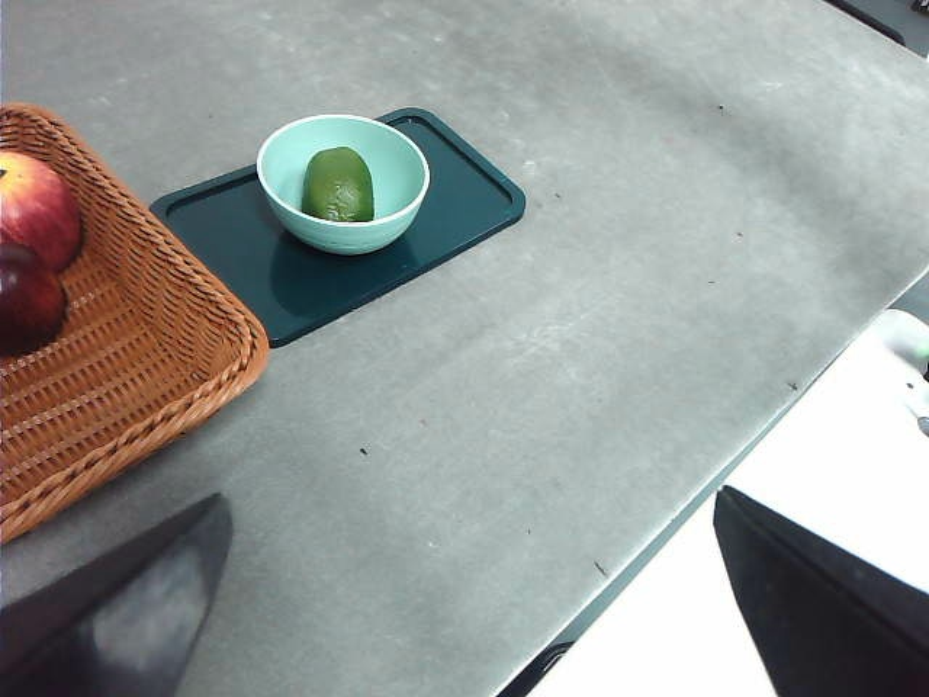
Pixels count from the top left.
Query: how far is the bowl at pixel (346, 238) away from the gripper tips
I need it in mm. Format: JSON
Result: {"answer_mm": 372}
